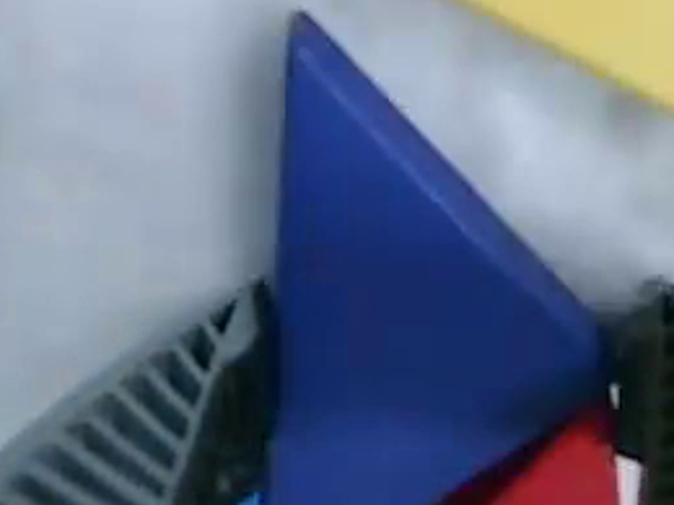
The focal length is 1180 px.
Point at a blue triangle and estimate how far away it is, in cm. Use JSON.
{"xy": [436, 350], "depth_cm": 11.5}
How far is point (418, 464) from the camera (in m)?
0.122
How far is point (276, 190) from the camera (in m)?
0.112
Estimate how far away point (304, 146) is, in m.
0.104
